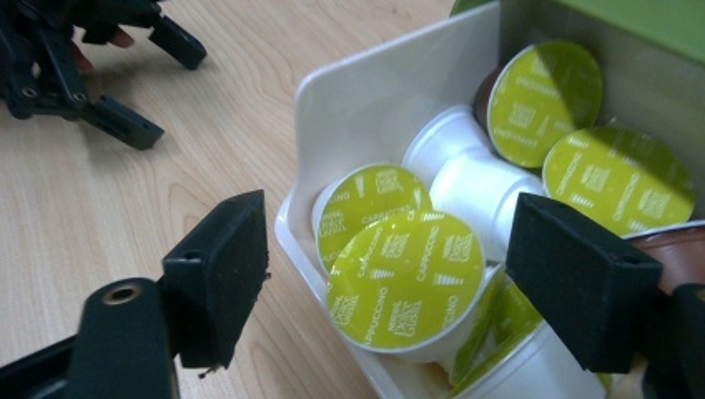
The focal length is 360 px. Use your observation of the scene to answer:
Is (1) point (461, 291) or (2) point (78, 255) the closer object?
(1) point (461, 291)

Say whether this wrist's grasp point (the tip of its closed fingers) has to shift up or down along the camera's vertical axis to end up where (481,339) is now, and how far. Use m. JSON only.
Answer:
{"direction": "down", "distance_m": 0.047}

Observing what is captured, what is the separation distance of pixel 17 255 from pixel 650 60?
1.034 feet

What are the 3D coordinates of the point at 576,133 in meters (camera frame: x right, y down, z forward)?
(0.098, -0.029, 0.157)

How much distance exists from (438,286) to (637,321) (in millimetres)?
50

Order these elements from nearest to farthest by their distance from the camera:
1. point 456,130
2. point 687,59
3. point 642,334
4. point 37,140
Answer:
point 642,334 < point 687,59 < point 456,130 < point 37,140

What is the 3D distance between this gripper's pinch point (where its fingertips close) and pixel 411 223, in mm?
20

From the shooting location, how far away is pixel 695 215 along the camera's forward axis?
14.2 cm

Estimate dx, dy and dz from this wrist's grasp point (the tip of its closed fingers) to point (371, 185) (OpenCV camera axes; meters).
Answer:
(-0.001, -0.012, 0.027)

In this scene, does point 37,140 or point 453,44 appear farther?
point 37,140

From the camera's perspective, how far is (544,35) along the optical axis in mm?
163

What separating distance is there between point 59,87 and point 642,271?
10.83 inches

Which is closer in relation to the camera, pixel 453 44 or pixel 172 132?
pixel 453 44

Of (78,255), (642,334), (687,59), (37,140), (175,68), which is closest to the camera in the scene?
(642,334)

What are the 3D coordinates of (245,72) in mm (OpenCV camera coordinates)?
(-92, -109, 311)

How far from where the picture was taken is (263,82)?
0.995 feet

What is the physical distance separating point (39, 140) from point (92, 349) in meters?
0.275

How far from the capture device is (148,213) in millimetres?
217

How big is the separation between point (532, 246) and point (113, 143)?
27.2 centimetres

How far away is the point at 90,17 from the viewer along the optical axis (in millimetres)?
244

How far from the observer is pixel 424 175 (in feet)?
0.562

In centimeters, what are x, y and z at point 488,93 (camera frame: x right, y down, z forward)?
(6.5, -5.0, 17.2)

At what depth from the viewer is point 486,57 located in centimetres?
16.3

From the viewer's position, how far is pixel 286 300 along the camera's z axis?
7.37 inches

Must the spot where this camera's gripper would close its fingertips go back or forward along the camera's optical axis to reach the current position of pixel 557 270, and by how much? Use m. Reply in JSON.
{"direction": "back", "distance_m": 0.033}

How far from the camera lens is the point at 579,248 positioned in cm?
7.2

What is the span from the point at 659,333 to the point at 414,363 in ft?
0.262
